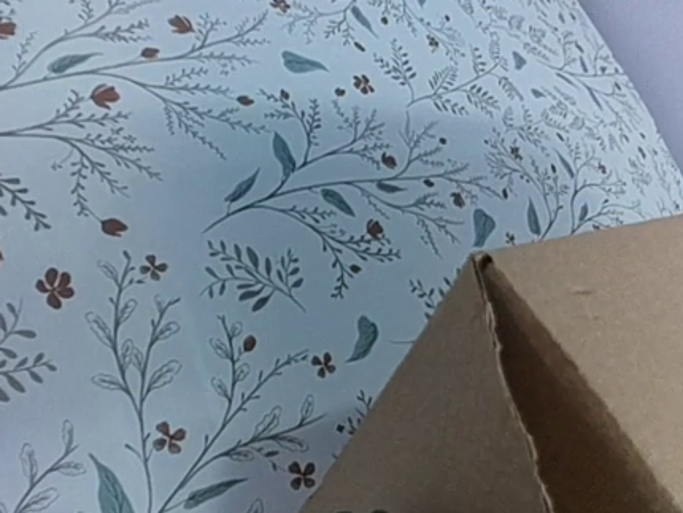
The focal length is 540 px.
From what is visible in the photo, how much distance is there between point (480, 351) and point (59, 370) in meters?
0.173

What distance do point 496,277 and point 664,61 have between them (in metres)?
0.756

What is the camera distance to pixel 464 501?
3.66 inches

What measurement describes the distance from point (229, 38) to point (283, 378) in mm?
205

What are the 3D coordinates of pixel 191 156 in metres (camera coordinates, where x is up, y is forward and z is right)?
(0.051, 0.267, -0.077)

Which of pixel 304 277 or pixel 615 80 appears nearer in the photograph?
pixel 304 277

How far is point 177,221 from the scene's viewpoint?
0.817 feet

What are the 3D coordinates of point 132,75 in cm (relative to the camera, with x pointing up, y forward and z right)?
(9.7, 26.6, -11.3)

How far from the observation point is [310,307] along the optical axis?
0.267m

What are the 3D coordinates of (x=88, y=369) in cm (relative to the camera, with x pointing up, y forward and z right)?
(-4.6, 20.3, -10.4)

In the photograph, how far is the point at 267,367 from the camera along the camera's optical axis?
0.244 m

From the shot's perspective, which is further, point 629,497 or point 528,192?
point 528,192

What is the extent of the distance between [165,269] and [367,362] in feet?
0.361

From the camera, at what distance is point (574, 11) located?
641 mm

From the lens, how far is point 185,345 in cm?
22.9

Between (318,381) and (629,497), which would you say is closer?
(629,497)

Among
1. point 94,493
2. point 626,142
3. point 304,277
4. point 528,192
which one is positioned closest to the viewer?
point 94,493

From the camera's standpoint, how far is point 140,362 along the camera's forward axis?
216 mm

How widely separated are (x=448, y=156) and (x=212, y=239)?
0.187 meters

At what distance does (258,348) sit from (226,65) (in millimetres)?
166

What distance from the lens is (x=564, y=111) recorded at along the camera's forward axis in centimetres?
49.2

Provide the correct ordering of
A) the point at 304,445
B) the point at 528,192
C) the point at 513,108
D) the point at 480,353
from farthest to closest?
1. the point at 513,108
2. the point at 528,192
3. the point at 304,445
4. the point at 480,353

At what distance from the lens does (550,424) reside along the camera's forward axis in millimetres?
91
